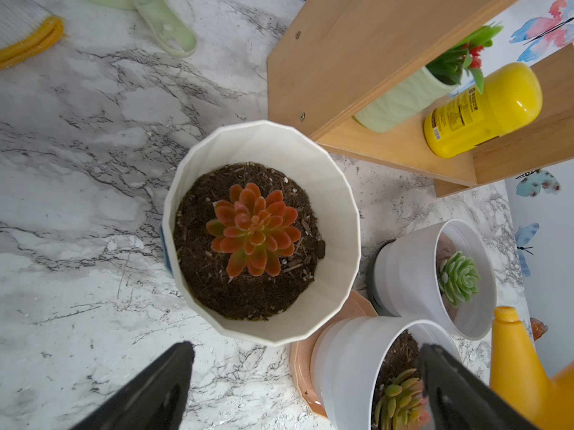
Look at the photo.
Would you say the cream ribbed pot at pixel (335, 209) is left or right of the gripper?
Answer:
Right.
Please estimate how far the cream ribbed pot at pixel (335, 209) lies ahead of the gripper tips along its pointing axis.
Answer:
132 mm.
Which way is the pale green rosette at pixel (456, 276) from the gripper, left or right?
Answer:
Right.
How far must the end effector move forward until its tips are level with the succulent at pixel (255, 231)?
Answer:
84 mm.
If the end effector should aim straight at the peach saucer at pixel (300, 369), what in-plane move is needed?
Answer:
Left: 6 mm and down: 177 mm.
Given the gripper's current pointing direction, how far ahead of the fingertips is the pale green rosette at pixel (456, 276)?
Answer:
160 mm.
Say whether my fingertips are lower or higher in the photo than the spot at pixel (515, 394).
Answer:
Higher.
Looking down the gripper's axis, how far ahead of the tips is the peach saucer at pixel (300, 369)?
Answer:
110 mm.
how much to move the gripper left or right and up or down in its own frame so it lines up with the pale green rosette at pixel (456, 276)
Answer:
Right: 176 mm and down: 95 mm.
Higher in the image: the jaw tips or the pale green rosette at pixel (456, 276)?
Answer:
The pale green rosette at pixel (456, 276).
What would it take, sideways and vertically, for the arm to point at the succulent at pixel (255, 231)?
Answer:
Left: 35 mm and up: 5 mm.
